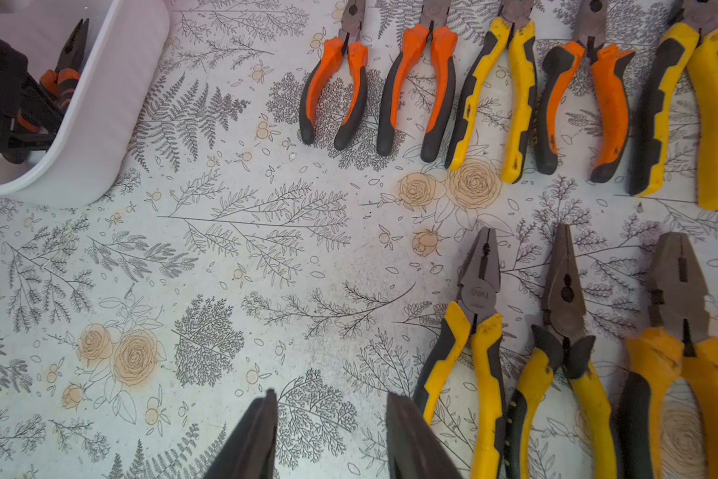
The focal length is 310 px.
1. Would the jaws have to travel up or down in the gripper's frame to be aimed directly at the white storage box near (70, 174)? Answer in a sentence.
To aim directly at the white storage box near (70, 174), the end effector must shift, in its own frame, up.
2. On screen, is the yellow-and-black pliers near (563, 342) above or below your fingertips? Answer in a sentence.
In the photo, the yellow-and-black pliers near (563, 342) is above the fingertips.
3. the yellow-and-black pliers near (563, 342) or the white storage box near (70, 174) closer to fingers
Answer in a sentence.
For the yellow-and-black pliers near (563, 342) versus the white storage box near (70, 174), the item nearer the tool tip is the yellow-and-black pliers.
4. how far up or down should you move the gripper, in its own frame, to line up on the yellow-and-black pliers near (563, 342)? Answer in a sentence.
In the gripper's own frame, the vertical correction needed to align with the yellow-and-black pliers near (563, 342) is 1.9 inches down.
